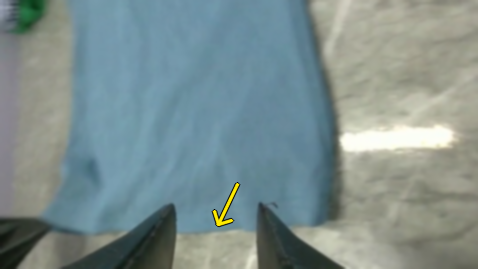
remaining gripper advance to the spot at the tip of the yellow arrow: 5.7 centimetres.
